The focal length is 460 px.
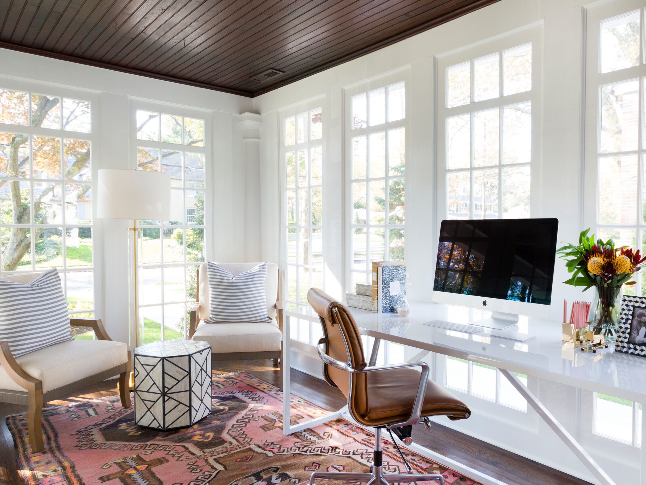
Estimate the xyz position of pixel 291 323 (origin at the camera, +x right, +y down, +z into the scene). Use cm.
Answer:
(-30, 78, 442)

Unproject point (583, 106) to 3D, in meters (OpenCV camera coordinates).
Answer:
(1.35, -0.70, 2.32)

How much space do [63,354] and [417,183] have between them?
8.27 ft

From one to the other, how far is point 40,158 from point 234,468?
9.56ft

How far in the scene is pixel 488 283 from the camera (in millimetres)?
2173

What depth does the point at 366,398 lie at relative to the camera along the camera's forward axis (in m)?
1.85

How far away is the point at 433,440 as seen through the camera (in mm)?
2724

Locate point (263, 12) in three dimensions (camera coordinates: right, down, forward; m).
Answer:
(-0.37, -1.46, 2.91)

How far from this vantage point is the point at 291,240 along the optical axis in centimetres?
446

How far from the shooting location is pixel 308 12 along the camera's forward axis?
2.91 metres

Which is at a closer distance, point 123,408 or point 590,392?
point 590,392

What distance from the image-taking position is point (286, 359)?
2793 mm

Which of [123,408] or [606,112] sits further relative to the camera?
[123,408]

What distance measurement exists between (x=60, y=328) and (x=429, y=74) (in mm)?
3020

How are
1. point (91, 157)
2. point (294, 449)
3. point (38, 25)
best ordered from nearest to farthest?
1. point (294, 449)
2. point (38, 25)
3. point (91, 157)

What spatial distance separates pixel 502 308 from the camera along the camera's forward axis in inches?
82.4

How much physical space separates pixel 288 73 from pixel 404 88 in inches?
53.4

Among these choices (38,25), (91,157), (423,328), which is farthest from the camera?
(91,157)

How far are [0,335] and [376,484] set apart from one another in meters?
2.39

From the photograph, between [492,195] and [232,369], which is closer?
[492,195]

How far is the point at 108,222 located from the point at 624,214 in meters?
3.78

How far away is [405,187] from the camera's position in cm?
325

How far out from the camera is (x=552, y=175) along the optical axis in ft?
8.01
